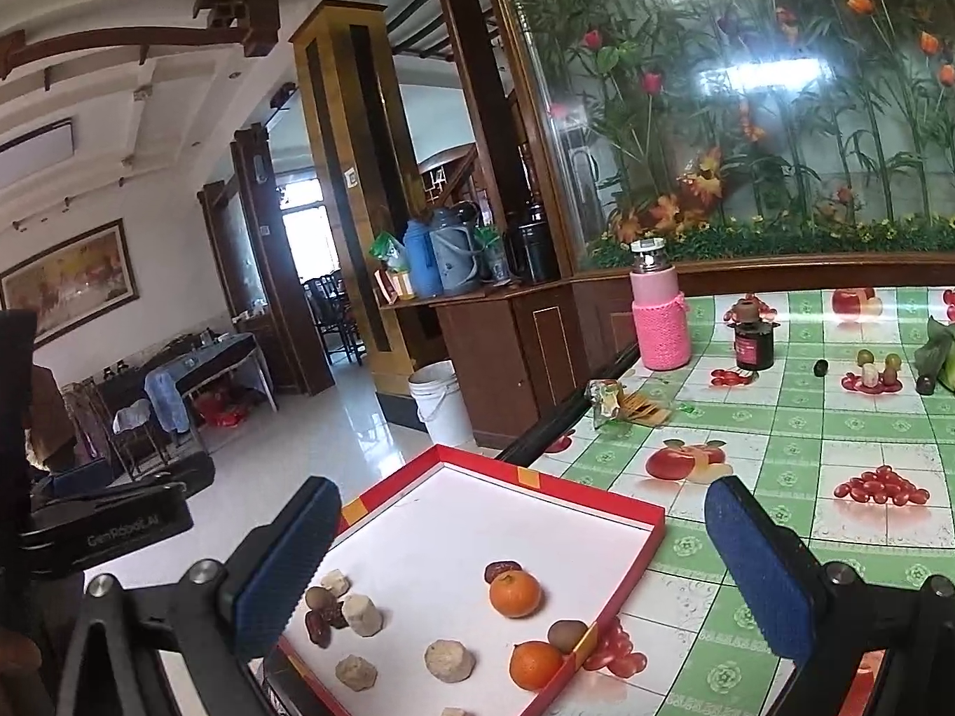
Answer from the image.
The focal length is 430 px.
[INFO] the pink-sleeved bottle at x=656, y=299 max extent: 18.9 cm
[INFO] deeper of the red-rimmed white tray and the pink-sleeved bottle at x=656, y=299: the pink-sleeved bottle
